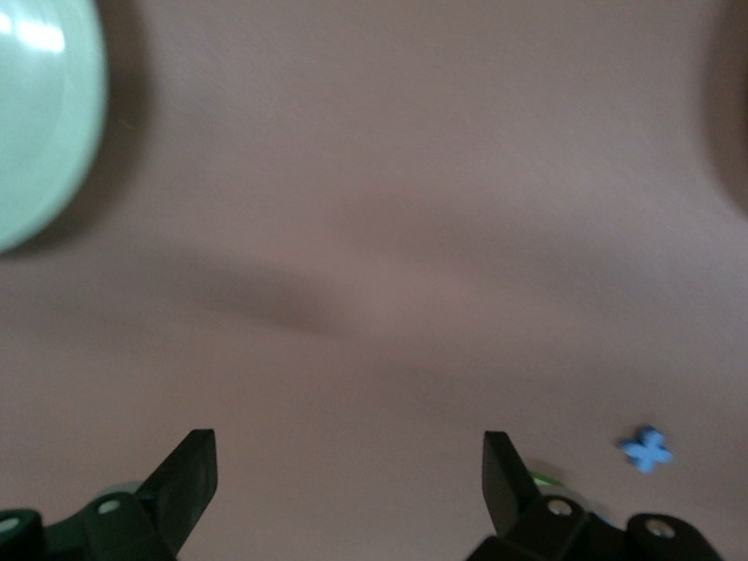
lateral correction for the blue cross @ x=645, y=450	Right.
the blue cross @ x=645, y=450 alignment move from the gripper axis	Right: 18 centimetres; down: 5 centimetres.
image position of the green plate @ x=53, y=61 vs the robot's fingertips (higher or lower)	Higher.
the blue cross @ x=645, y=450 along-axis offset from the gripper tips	12 centimetres.
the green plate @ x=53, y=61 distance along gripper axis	6 centimetres.
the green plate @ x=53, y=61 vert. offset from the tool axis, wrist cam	Up: 16 centimetres.
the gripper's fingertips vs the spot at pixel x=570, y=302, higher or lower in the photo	Lower.
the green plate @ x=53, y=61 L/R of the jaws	Left.
